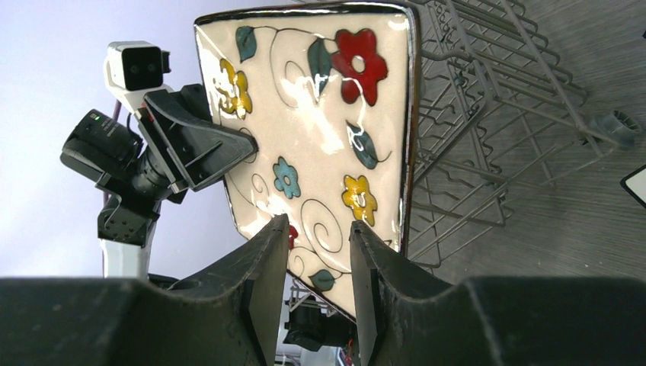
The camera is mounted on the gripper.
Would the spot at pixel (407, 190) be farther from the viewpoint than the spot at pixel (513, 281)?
Yes.
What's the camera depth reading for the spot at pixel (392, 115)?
Looks like 16 centimetres.
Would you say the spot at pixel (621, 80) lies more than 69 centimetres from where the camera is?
No.
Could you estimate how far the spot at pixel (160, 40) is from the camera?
Close to 82 centimetres.
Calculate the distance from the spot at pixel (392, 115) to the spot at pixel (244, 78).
Somewhere around 13 centimetres.
